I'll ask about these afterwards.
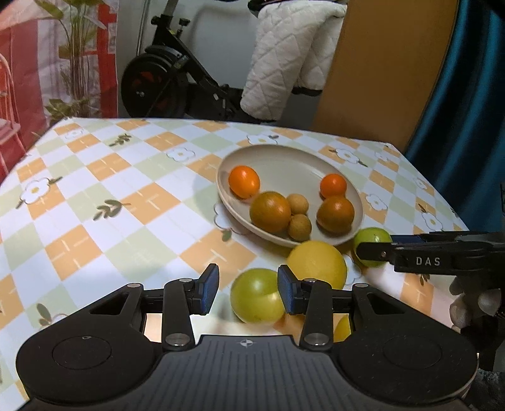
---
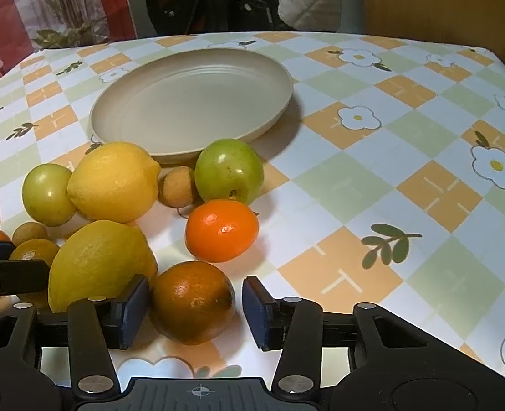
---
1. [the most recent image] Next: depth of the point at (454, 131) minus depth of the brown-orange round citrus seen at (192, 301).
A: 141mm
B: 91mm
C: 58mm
A
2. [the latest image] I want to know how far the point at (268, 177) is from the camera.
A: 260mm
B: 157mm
A
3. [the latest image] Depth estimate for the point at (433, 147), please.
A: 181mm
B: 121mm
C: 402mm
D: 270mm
D
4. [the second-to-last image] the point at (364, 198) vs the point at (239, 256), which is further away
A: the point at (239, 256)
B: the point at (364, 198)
B
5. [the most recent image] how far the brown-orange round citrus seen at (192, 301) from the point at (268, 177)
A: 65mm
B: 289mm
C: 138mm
C
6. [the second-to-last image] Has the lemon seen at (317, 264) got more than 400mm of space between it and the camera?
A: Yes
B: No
B
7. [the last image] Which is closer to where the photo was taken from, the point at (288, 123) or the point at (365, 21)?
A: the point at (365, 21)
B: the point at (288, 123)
B
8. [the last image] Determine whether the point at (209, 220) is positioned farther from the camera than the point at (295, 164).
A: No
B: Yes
A
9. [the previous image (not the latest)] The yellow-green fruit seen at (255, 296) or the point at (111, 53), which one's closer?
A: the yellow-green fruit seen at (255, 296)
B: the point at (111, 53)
A
